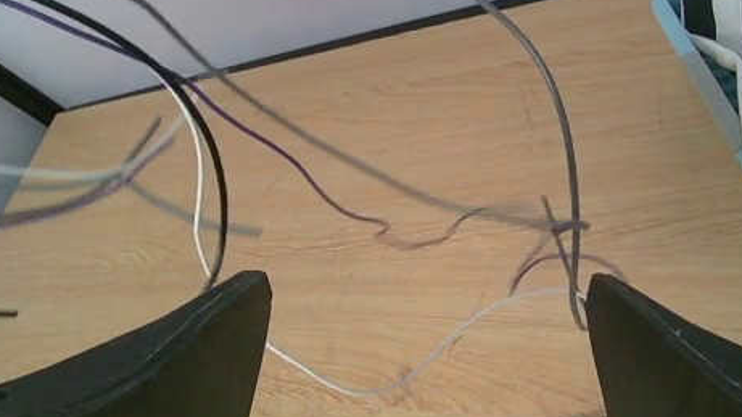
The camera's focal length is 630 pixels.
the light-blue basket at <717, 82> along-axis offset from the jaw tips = 0.210m.
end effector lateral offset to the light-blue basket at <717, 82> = 0.162m to the right.
